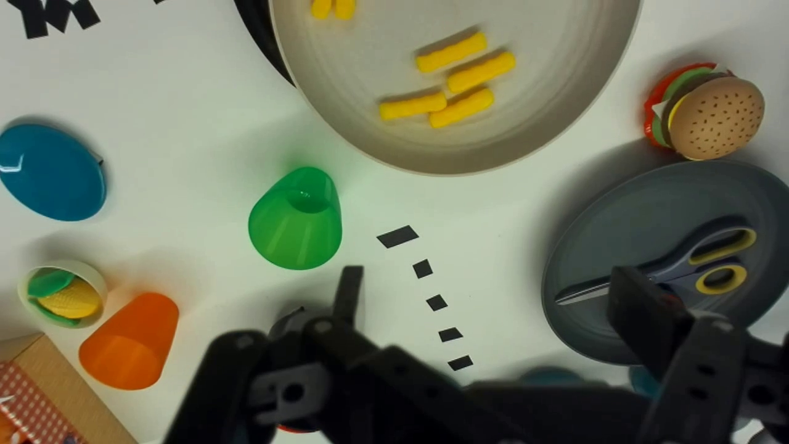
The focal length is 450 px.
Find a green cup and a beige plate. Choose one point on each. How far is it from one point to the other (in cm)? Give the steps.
Green cup: pixel (296, 228), depth ≈ 38.5 cm
Beige plate: pixel (369, 74), depth ≈ 35.9 cm
Gap across the image ≈ 13.8 cm
Depth gap = 38.5 − 35.9 = 2.6 cm
Total distance = √(gap across the image² + depth gap²) = √(13.8² + 2.6²) = 14.0 cm
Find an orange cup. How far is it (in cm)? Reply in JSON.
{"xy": [129, 342], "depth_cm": 43.4}
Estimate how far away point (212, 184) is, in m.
0.435
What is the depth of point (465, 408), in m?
0.078
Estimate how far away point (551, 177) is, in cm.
43.9
